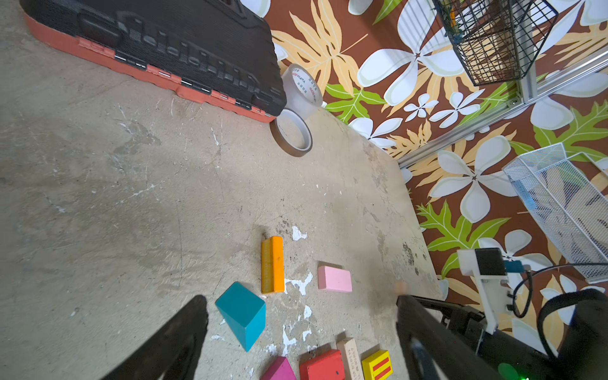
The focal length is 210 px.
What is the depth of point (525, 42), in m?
0.452
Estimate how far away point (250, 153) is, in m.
0.321
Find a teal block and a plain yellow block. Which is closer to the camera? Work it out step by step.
Teal block: at (241, 306), depth ≈ 21.1 cm
Plain yellow block: at (273, 264), depth ≈ 24.3 cm
Compare the depths: 21.1 < 24.3
Answer: teal block
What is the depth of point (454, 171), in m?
0.737
